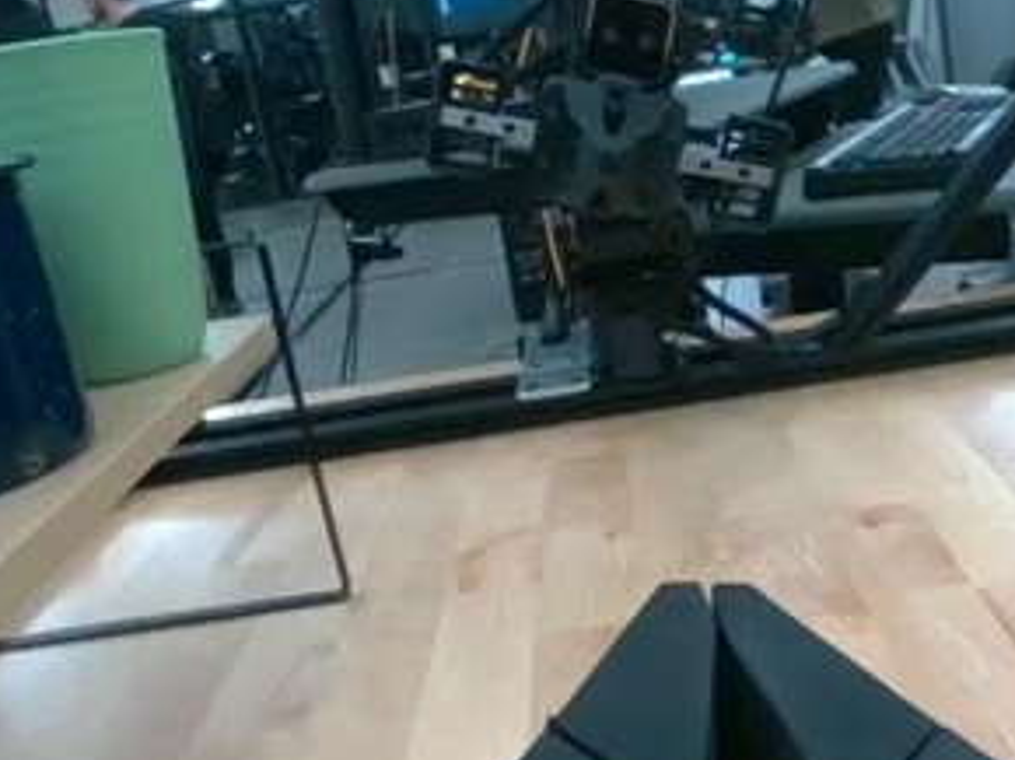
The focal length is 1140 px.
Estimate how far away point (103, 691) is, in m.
0.514
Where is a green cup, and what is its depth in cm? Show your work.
Pixel: (57, 99)
Edge pixels: (38, 44), (96, 382)
Span in pixels = √((96 - 38)² + (382 - 44)²) = 343 px
Actual span ≈ 12.1 cm
Depth = focal length · actual span / span in pixels = 1140 · 12.1 / 343 = 40.2 cm
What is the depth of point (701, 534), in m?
0.570
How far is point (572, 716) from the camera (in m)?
0.077
